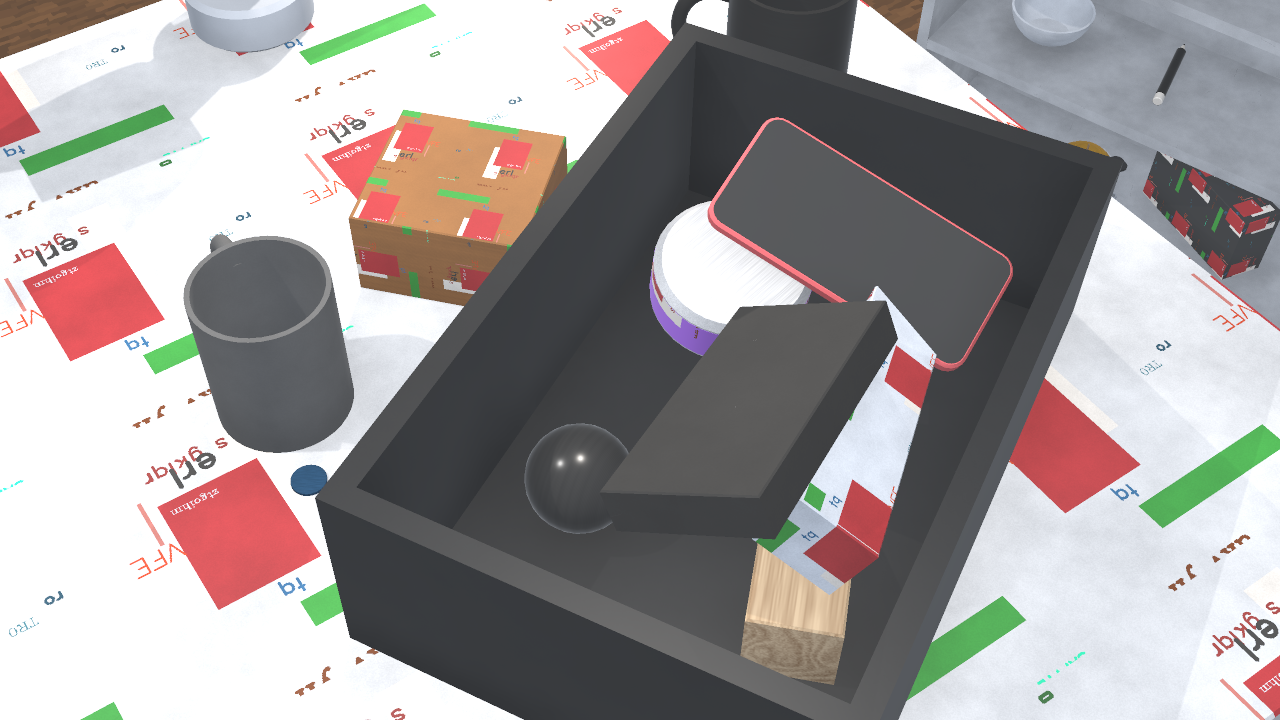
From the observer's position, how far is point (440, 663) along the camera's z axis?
2.438 ft

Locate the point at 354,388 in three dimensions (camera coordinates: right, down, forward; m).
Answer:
(-0.161, 0.016, 0.876)

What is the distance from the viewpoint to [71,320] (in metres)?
0.906

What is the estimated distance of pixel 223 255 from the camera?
0.820 metres

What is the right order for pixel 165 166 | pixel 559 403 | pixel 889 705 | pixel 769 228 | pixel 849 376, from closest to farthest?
1. pixel 889 705
2. pixel 849 376
3. pixel 769 228
4. pixel 559 403
5. pixel 165 166

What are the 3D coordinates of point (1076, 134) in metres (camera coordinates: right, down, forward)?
(0.589, -0.304, 2.092)

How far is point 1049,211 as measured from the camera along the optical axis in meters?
0.860

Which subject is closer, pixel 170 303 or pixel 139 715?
pixel 139 715

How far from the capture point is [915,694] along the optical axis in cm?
75.6

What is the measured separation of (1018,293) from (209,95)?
54.4cm

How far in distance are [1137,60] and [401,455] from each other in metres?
1.453

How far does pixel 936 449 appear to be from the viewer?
0.850 metres

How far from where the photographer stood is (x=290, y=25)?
106.4cm

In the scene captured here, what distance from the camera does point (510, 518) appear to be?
2.677 ft

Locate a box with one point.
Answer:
[752, 421]

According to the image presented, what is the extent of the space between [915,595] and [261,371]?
1.158ft

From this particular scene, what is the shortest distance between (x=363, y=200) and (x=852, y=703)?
16.93 inches

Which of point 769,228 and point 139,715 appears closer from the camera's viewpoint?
point 139,715
